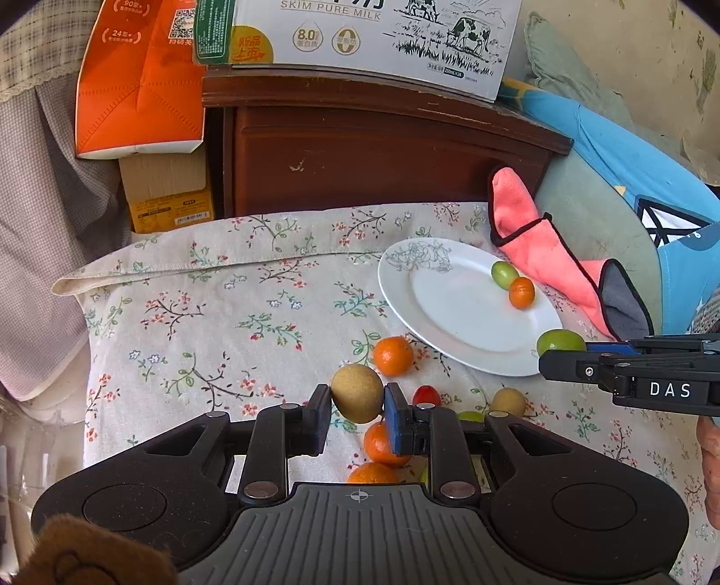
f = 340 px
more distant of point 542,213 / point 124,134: point 542,213
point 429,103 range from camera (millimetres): 288
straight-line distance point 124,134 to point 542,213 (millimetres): 600
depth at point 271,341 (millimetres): 249
